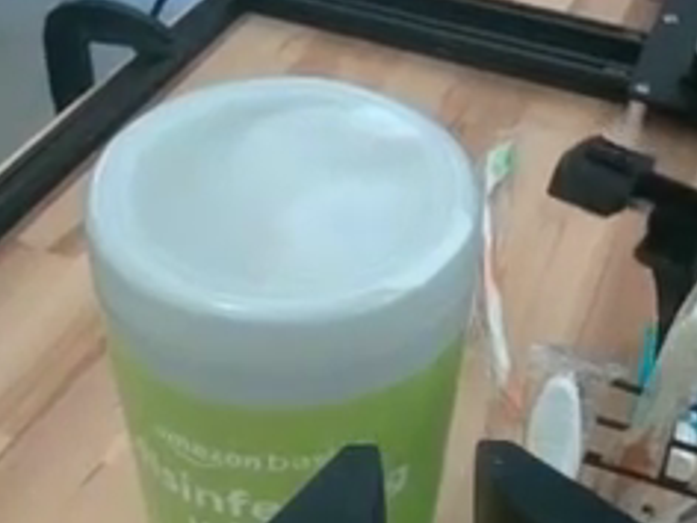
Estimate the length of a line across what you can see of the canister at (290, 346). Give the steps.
Physical size ≈ 9.3 cm
Opposite edges: (104, 324), (459, 366)
Size in pixels = √((459 − 104)² + (366 − 324)²) = 357 px
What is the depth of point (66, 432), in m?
0.457
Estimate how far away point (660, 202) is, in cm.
39.1
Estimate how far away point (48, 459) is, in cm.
44.5
